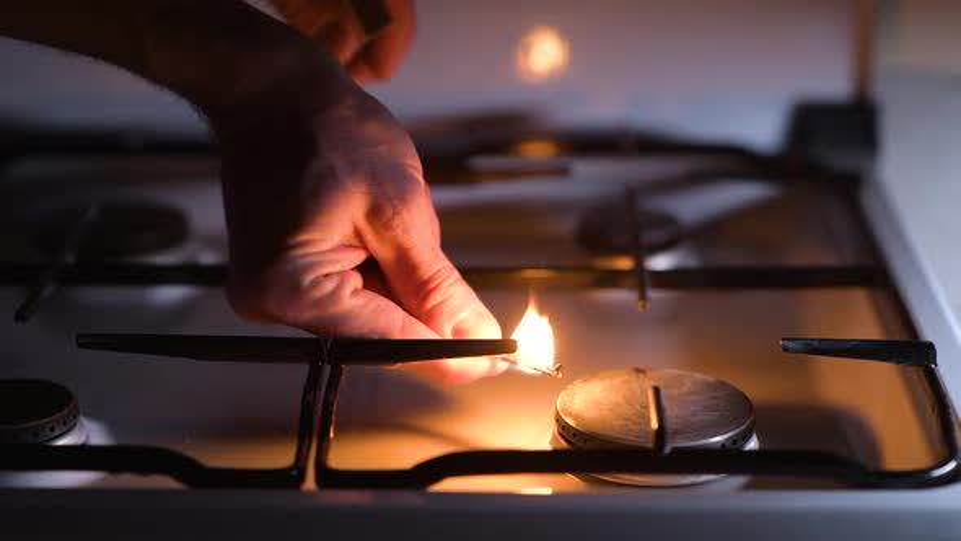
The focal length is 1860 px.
Query: Point (494, 67) is further than the orange flame at (535, 339) by how much?
Result: 22.8 cm
Query: what depth is the burner cap at (631, 416) at
Result: 69.3 cm
Query: Where along the depth axis is point (748, 167), counting from the camera?
Result: 95.1 cm
Query: How far is point (349, 12) from where the picture was taken?
Result: 84.5 cm
